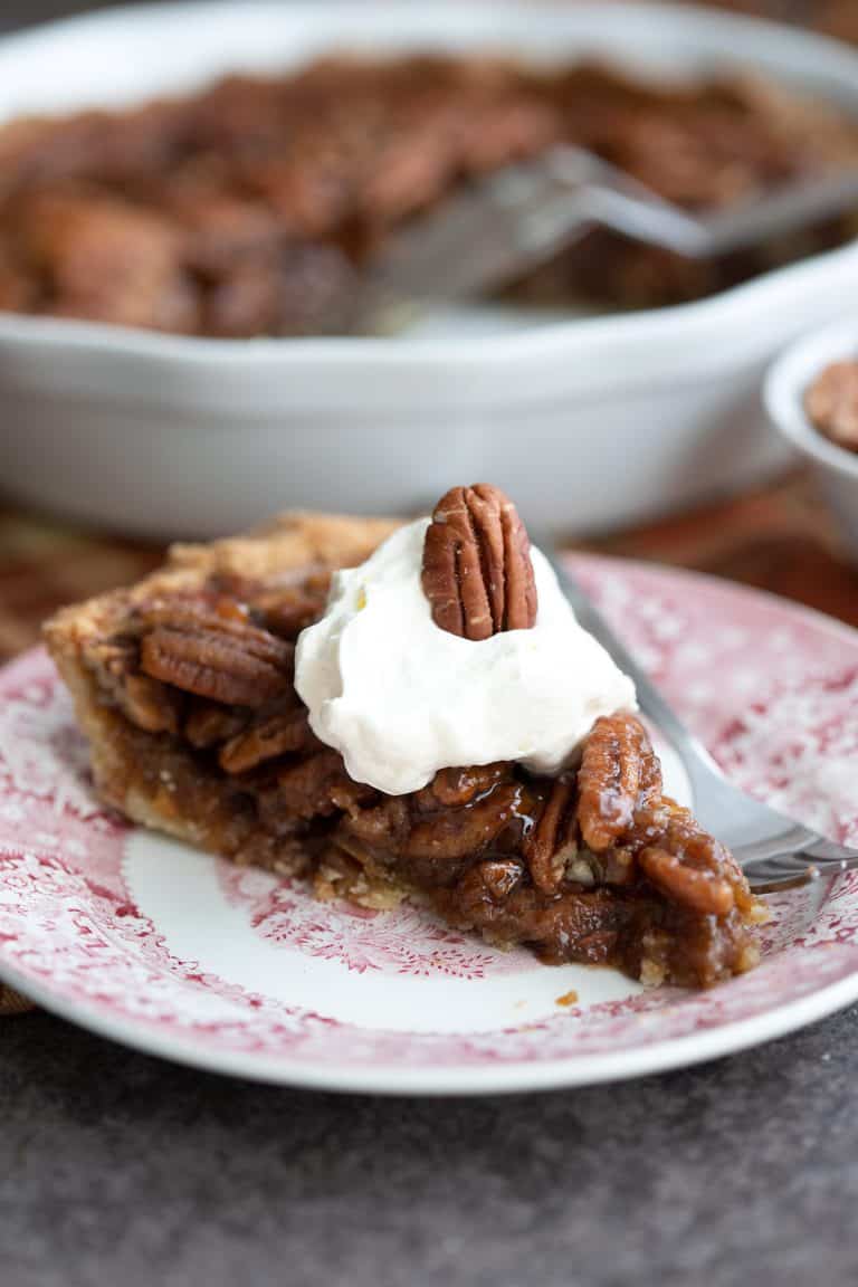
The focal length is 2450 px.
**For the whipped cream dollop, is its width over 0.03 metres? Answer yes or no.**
yes

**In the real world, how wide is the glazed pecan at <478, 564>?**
0.017 metres

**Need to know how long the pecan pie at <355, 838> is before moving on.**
0.125 metres

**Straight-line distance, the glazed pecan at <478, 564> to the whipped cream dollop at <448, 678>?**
0.020 metres

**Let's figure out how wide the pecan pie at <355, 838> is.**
0.070 metres

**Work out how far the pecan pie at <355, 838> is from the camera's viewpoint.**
0.404 metres

